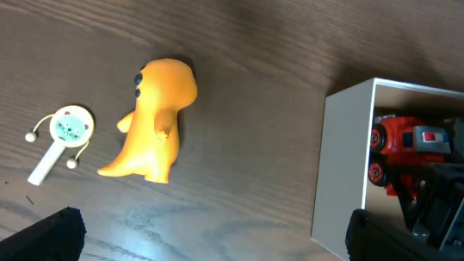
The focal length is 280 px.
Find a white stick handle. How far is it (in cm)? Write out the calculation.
Position in the image: (52, 154)
Edge pixels: (32, 184), (61, 143)
Span in pixels = sqrt((61 - 32)^2 + (184 - 143)^2) = 50 px
Physical span ≈ 5.7 cm
Depth = focal length * physical span / span in pixels = 280 * 5.7 / 50 = 31.9 cm
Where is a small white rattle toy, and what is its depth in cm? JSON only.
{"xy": [72, 121], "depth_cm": 33.5}
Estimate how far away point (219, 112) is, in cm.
36.1
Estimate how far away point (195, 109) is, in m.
0.36
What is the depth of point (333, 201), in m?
0.32
